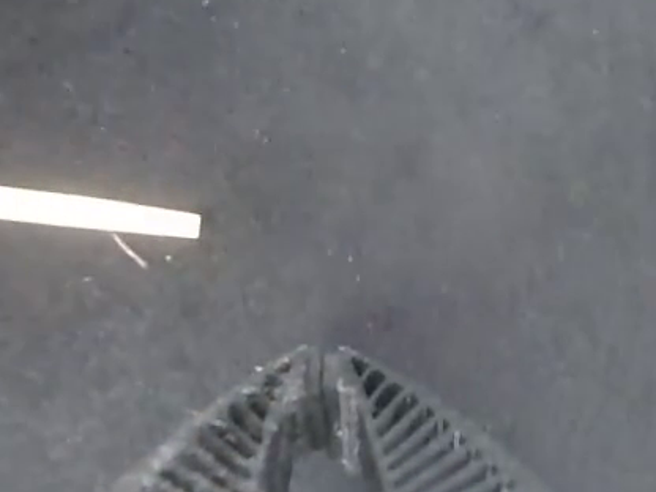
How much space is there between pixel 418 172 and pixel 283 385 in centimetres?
5.5

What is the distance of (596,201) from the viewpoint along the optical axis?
15.0cm

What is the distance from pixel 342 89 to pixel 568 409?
81mm

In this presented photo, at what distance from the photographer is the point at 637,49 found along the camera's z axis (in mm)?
153

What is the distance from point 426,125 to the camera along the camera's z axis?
147 mm

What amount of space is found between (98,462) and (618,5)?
0.142m

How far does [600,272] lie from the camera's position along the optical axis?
0.486 ft

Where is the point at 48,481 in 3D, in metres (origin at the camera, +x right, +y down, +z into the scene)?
(-0.051, 0.043, 0.135)

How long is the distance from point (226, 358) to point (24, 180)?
0.050 metres

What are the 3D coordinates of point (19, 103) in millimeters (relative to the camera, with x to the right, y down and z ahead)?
(-58, -27, 141)

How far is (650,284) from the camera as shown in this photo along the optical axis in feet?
0.489

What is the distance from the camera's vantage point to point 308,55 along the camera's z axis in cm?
14.6

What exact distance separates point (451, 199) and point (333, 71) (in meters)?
0.035

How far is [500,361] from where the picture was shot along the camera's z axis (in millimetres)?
145

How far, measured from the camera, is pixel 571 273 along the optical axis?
14.8 centimetres

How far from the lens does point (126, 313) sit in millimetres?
139

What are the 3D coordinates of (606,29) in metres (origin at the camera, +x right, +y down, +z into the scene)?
(0.060, -0.047, 0.153)

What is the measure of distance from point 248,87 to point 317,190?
2.4 centimetres
